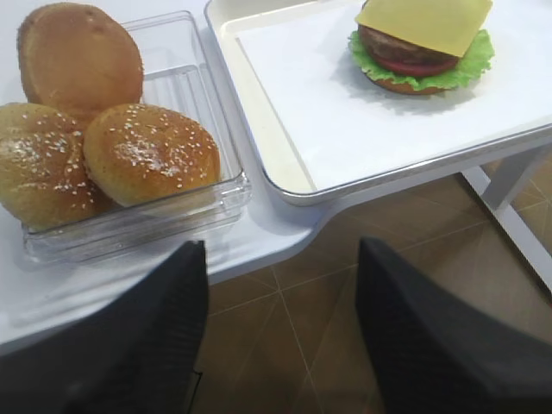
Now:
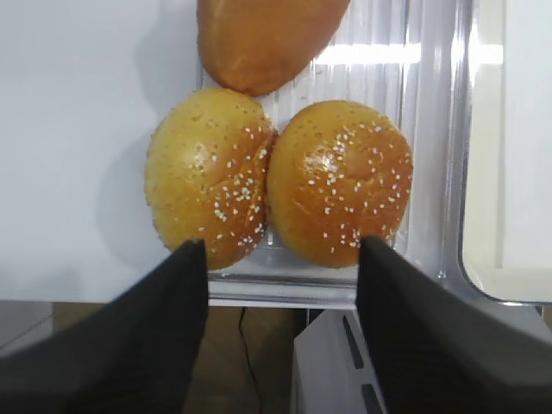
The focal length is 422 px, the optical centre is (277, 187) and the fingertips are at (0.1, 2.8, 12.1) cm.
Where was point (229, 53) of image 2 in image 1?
[44, 83]
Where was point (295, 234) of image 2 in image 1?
[110, 169]
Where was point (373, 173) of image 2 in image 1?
[166, 126]
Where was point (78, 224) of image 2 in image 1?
out of view
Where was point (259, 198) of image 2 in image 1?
[77, 160]
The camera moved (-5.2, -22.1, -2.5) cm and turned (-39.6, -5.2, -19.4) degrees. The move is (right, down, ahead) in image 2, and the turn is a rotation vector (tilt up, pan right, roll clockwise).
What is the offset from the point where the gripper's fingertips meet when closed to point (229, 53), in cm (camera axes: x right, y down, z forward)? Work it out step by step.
In image 1: (44, 83)
Lens distortion: small
Corrected for the turn = (44, 83) rotated by (39.6, 5.2, 19.4) degrees = (94, -502)
Parallax in y = -502 - 53 = -555 px
Pixels from centre = -502 - 187 = -689 px
Depth = (focal length * move down - pixels from centre * move ahead) / parallax = (422 * (-22.1) - (-689) * (-2.5)) / (-555) = (-9326.2 - 1722.5) / (-555) = -11048.7 / (-555) = 19.9 cm
Right of the camera = (x - centre x) * depth / focal length = (229 - 277) * 19.9 / 422 = -2.3 cm
Down from the camera = (y - centre y) * depth / focal length = (53 - 187) * 19.9 / 422 = -6.3 cm
From the fingertips = (right, down, depth) - fingertips = (-2.3, -6.3, 19.9) - (0.1, 2.8, 12.1) = (-2.4, -9.1, 7.8) cm
Would closing now pinch that exact spot? no
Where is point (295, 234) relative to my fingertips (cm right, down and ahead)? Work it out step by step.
In image 1: (110, 169)
Lens distortion: small
Corrected for the turn = (110, 169) rotated by (39.6, 5.2, 19.4) degrees = (180, -260)
Parallax in y = -260 - 234 = -494 px
Pixels from centre = -260 - 187 = -447 px
Depth = (focal length * move down - pixels from centre * move ahead) / parallax = (422 * (-22.1) - (-447) * (-2.5)) / (-494) = (-9326.2 - 1117.5) / (-494) = -10443.7 / (-494) = 21.1 cm
Right of the camera = (x - centre x) * depth / focal length = (295 - 277) * 21.1 / 422 = 0.9 cm
Down from the camera = (y - centre y) * depth / focal length = (234 - 187) * 21.1 / 422 = 2.4 cm
From the fingertips = (right, down, depth) - fingertips = (0.9, 2.4, 21.1) - (0.1, 2.8, 12.1) = (0.8, -0.4, 9.0) cm
Would closing now pinch that exact spot? no
